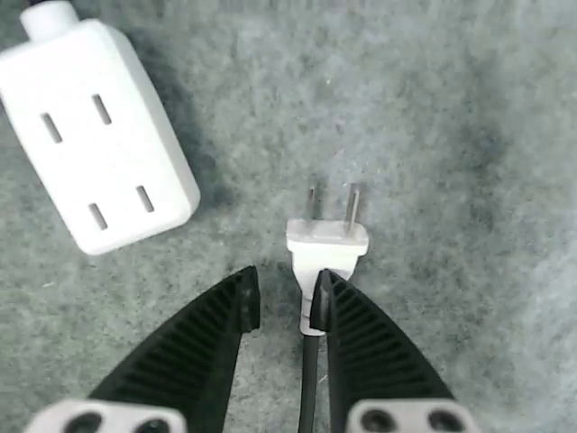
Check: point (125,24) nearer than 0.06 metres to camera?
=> no
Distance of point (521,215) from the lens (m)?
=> 0.142 metres
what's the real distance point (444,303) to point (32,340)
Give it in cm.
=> 14.4 centimetres
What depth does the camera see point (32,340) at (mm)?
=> 136 millimetres
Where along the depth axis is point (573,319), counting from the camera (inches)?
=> 6.3 inches
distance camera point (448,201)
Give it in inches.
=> 5.4 inches
